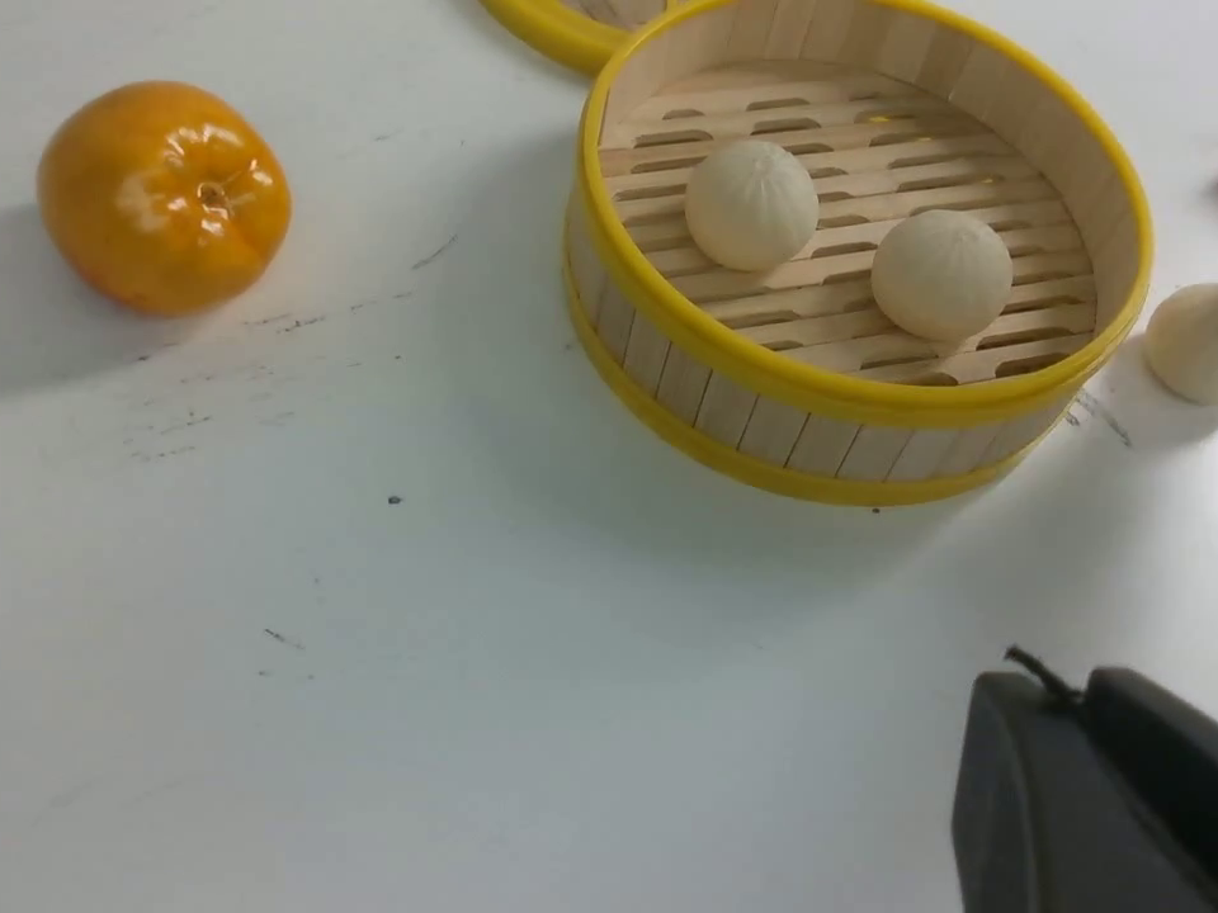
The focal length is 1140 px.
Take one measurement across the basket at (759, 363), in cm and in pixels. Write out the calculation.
True size ≈ 21.4 cm
Opposite edges: (566, 252), (1150, 252)
Apparent size = 1150 − 566 = 584 px
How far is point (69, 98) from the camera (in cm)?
47.9
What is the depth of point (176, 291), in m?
0.394
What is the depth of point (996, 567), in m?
0.419
